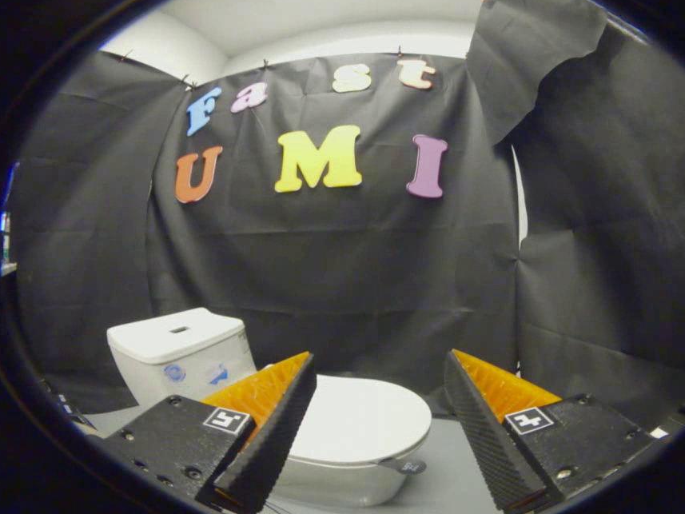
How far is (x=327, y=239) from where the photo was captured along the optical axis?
3.425ft

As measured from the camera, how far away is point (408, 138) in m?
0.971

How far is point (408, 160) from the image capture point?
3.205ft

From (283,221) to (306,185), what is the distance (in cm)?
20.0

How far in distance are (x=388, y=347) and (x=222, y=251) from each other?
2.968 feet

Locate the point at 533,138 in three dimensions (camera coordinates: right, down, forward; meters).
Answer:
(0.663, -0.501, 0.637)

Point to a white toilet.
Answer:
(345,476)

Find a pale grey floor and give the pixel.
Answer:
(446, 476)

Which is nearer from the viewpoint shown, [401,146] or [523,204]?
[523,204]

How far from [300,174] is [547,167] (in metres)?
0.964

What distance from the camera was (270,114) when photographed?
104.6 centimetres

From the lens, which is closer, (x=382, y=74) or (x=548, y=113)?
(x=548, y=113)

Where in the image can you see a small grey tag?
(412, 467)

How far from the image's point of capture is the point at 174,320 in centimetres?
57.8

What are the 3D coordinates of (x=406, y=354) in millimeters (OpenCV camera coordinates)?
(263, 488, 1020)

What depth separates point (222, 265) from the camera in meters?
1.140

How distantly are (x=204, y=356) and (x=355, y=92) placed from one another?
1306 mm

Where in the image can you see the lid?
(362, 420)

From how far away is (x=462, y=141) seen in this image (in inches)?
36.68

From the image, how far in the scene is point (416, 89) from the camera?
3.067ft

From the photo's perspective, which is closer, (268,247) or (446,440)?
(446,440)
